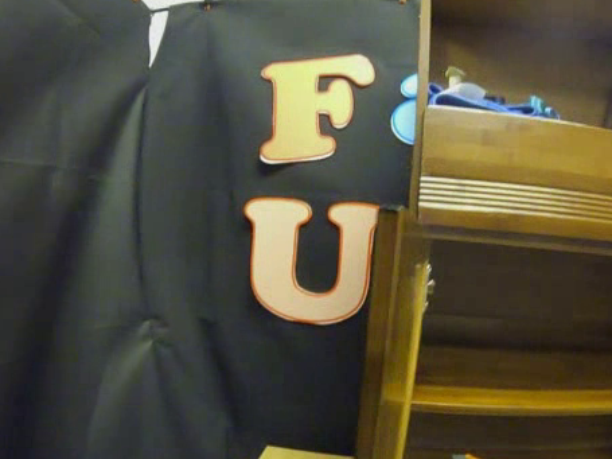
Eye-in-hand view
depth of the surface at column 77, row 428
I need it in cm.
74.0 centimetres
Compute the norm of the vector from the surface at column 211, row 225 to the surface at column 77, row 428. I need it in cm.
63.0 centimetres
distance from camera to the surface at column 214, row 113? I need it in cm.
107.3 centimetres
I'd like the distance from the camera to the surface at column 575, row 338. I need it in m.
0.698 metres
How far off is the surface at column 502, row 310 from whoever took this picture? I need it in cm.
73.0 centimetres
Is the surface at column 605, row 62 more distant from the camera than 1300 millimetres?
No
